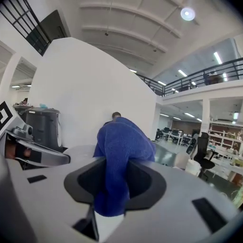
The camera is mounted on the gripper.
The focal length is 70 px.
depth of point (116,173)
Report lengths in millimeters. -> 84 millimeters
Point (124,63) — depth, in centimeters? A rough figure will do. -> 529 centimeters
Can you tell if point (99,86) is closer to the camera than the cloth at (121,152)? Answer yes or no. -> no
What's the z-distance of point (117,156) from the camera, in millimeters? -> 93 millimeters
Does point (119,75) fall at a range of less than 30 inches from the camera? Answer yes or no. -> no
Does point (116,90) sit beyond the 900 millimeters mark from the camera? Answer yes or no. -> yes
